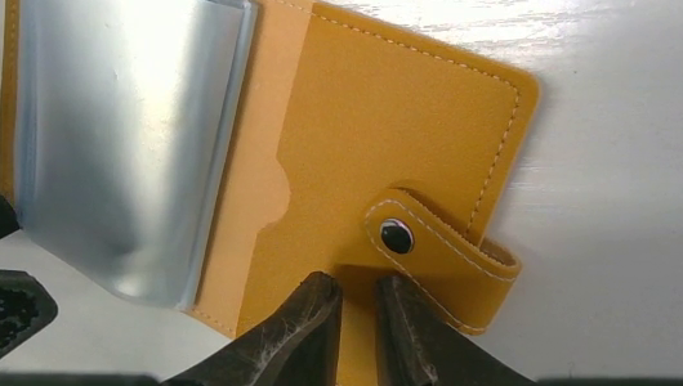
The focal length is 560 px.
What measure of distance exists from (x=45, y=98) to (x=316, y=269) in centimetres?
9.6

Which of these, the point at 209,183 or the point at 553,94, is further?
the point at 209,183

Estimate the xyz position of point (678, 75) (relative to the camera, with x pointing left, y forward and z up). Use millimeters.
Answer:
(-72, 116, 25)

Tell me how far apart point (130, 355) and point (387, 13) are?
0.473ft

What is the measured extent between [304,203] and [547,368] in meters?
0.077

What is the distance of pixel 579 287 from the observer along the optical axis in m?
0.133

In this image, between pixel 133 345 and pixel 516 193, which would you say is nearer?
pixel 516 193

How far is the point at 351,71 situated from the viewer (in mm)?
138

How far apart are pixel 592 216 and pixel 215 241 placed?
0.104 m

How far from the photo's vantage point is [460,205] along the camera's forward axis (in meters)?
0.134

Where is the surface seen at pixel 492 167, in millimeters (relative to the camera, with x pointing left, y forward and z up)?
(-36, 130, 6)

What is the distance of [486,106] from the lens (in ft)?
0.419

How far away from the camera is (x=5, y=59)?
18.5 centimetres

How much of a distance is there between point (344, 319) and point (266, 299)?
0.025m

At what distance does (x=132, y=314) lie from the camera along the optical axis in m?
0.190

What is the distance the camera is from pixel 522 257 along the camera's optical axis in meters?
0.136

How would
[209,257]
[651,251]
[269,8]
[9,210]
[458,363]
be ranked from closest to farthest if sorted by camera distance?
[458,363] → [651,251] → [269,8] → [209,257] → [9,210]

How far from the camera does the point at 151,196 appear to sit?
162 mm

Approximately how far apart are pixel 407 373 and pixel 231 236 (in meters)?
0.091

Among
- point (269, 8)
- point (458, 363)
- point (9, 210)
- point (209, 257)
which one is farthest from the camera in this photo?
point (9, 210)

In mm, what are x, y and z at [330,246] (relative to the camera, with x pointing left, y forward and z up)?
(3, 151, -15)

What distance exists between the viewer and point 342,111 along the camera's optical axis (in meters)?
0.141
